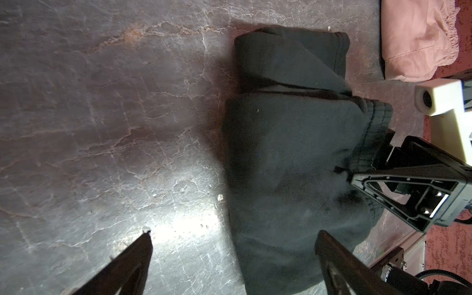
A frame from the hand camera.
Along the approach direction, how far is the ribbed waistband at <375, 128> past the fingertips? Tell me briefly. Estimated 12.3 cm.
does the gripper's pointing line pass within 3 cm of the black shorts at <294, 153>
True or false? False
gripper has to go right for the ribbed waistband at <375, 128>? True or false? True
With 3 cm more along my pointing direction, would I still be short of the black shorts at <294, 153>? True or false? True
